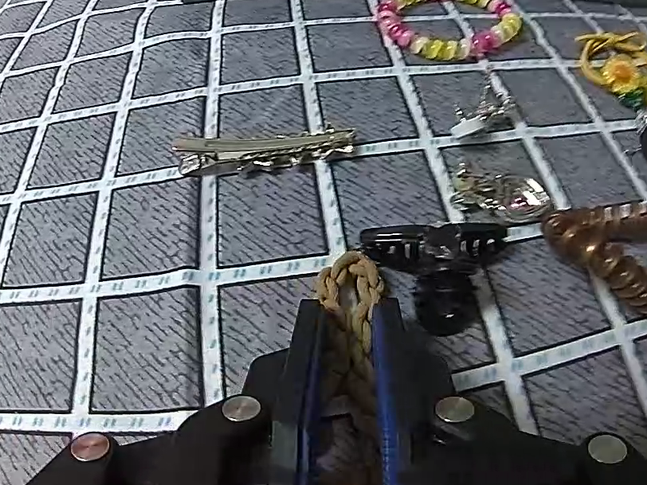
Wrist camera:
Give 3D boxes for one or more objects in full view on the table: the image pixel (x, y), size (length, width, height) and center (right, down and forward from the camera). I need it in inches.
black hair claw clip: [443, 258]; [1.6, 1.0, 0.6]; [1.2, 0.4, 5.2] in

